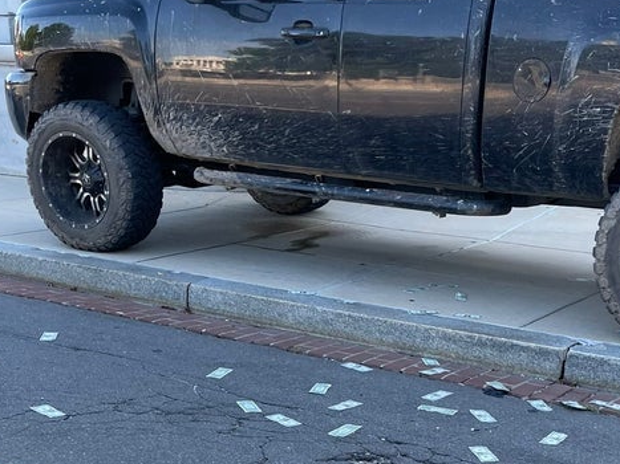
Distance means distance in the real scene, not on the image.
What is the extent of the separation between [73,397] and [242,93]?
2048mm

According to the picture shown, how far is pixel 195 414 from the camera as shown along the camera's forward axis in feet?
13.2

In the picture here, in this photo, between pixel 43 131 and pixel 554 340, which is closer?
pixel 554 340

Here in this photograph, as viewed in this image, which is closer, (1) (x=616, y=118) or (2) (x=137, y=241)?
(1) (x=616, y=118)

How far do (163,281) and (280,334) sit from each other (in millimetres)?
879

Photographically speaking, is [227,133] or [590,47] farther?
[227,133]

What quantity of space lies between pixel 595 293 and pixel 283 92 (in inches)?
83.5

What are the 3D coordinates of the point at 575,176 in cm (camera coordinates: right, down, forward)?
(127, -26, 454)

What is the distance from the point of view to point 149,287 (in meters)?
5.68

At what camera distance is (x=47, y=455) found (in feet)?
11.8

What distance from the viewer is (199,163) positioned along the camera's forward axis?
20.9 feet

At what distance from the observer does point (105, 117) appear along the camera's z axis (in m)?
6.18

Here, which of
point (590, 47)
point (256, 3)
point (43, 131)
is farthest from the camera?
point (43, 131)

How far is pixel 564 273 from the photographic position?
5910 mm

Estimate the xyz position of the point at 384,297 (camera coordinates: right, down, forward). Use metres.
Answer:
(0.41, 0.36, 5.37)

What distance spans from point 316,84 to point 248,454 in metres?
2.27

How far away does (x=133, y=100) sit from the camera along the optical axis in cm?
642

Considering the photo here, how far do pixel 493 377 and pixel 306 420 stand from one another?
3.36 feet

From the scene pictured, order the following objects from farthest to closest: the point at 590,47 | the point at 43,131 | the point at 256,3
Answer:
the point at 43,131
the point at 256,3
the point at 590,47

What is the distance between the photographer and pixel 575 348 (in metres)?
4.41

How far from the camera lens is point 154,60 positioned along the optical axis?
580cm

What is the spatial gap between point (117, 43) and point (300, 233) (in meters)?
1.96

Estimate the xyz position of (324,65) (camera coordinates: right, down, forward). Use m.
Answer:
(0.08, -0.90, 5.16)
